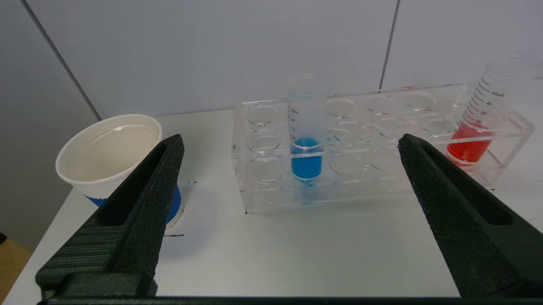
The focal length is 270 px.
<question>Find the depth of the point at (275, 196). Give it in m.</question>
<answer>0.286 m</answer>
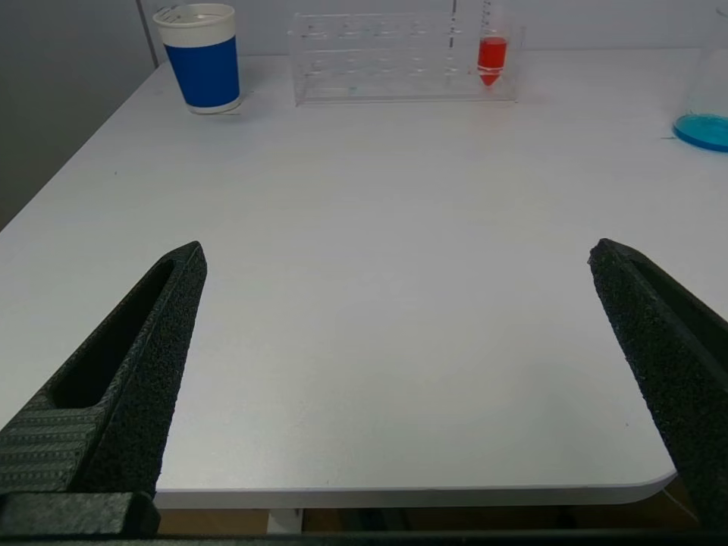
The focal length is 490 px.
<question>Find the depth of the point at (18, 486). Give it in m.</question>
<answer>0.062 m</answer>
